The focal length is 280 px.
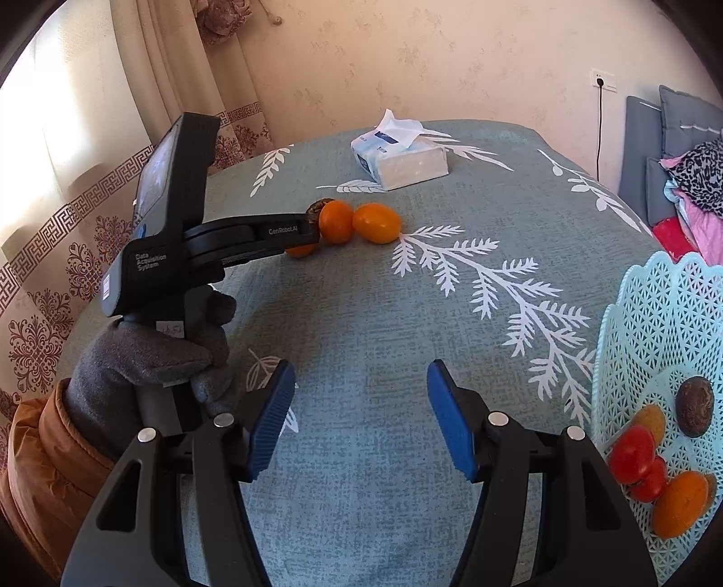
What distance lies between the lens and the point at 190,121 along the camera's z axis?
0.389ft

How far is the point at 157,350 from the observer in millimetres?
107

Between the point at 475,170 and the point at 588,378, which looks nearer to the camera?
the point at 588,378

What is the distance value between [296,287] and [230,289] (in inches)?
3.13

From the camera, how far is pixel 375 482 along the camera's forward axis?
119 mm

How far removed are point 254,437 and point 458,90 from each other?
1.201 meters

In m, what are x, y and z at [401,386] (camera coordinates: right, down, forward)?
(0.025, 0.053, 0.156)

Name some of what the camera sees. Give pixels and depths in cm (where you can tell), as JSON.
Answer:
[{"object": "orange-brown sleeve", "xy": [45, 465]}, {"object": "grey glove", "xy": [145, 375], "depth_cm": 10.0}]

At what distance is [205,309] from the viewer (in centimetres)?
15.0

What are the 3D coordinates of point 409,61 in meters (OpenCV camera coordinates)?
(0.193, -0.888, 0.758)

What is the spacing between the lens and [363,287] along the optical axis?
0.721 ft

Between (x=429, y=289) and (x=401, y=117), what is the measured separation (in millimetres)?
1020

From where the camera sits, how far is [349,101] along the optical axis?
900 mm

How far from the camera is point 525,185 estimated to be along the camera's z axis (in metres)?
0.274

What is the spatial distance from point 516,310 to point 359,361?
0.375ft

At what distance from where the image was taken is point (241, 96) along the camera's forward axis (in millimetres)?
826

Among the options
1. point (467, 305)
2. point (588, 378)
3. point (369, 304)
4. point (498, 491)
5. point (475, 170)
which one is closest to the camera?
point (498, 491)

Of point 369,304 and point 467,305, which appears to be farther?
point 369,304
